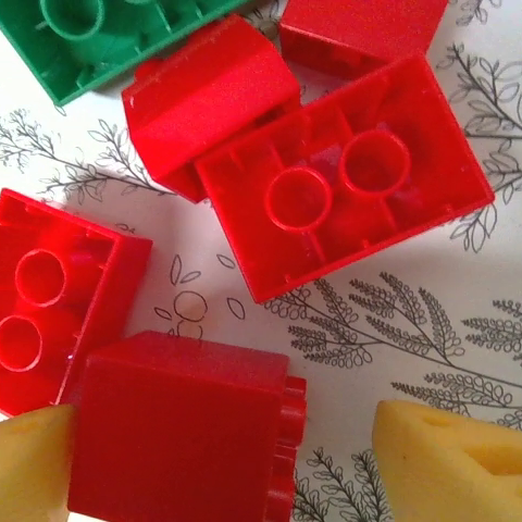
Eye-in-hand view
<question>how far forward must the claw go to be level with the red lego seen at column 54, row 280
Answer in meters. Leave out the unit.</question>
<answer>0.020</answer>
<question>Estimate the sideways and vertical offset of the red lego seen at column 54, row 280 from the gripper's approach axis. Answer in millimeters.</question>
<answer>41 to the left, then 25 up</answer>
